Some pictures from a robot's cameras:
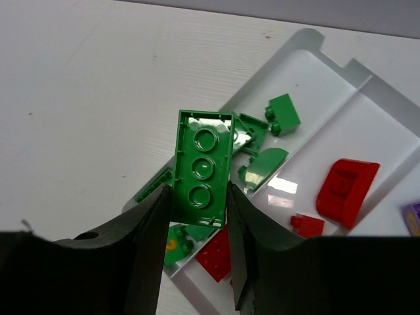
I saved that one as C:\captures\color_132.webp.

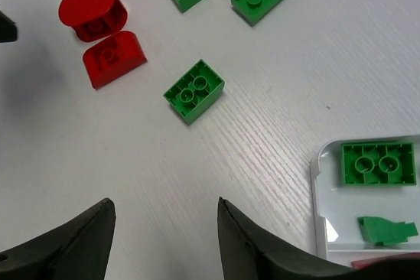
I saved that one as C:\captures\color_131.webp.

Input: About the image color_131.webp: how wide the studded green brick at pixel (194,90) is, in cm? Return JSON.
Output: {"answer_cm": 4.9}
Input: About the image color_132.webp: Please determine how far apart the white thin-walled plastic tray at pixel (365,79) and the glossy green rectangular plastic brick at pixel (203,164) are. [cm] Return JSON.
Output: {"answer_cm": 19.8}
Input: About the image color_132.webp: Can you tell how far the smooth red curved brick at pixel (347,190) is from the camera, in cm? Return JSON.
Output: {"answer_cm": 22.4}
